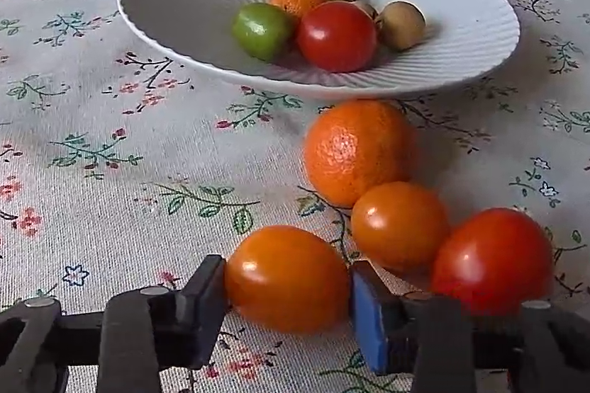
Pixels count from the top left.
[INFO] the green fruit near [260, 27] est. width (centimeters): 2.8
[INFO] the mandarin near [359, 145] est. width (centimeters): 4.1
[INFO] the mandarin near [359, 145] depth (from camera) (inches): 7.0
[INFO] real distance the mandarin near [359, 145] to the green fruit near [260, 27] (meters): 0.096
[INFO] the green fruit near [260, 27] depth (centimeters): 24.7
